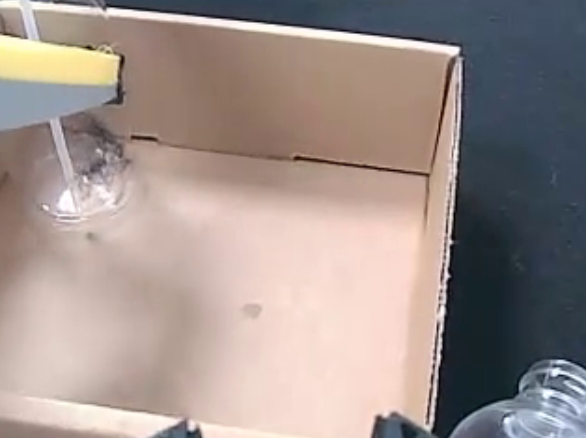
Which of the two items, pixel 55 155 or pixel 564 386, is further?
pixel 55 155

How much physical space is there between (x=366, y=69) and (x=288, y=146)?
0.044 metres

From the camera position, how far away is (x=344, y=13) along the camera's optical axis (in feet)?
1.221

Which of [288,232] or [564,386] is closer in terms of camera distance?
[564,386]

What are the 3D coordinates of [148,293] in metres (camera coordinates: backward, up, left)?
(-0.264, -0.023, 0.045)

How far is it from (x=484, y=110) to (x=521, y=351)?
0.110m

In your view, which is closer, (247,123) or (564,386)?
(564,386)

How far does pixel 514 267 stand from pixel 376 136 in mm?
62

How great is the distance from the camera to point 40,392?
242 mm

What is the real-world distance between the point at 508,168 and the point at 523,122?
0.086 feet

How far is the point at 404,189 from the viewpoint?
29.0cm

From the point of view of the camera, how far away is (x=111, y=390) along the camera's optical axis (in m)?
0.241

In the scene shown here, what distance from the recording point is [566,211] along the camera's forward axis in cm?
28.9

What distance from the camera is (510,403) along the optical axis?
205mm

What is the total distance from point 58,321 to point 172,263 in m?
0.040

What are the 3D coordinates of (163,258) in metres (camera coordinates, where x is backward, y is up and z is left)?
(-0.273, -0.013, 0.042)

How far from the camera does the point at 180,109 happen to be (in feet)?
0.973

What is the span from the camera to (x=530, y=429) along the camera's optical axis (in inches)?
7.65

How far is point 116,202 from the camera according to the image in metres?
0.289

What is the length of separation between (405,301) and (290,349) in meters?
0.040

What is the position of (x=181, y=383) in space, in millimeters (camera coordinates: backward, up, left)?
(-242, -48, 32)
